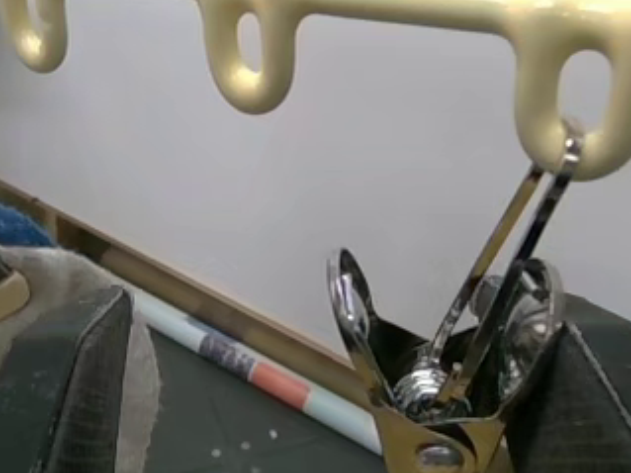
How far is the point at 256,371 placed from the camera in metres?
1.229

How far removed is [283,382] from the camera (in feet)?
3.987

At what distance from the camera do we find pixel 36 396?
0.237 feet

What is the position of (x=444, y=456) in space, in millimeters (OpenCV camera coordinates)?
(15, 27, 96)

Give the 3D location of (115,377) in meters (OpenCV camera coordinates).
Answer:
(-0.025, 0.017, 0.093)

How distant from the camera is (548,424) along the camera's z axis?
0.088 meters

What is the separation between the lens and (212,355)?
125.9 cm

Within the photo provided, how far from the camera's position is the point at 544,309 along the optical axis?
0.088 metres

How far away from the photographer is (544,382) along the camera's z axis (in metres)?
0.088

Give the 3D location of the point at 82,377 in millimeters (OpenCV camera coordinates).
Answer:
(-24, 15, 78)

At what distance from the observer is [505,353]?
0.305 ft

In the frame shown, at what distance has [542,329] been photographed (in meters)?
0.087
